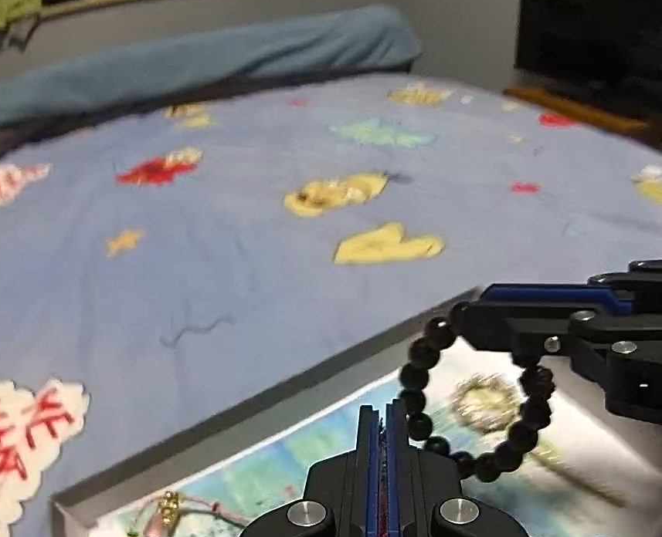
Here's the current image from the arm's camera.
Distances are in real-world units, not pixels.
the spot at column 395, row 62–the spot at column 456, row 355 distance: 106 centimetres
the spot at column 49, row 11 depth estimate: 150 centimetres
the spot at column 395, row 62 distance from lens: 116 centimetres
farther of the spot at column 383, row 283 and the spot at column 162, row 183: The spot at column 162, row 183
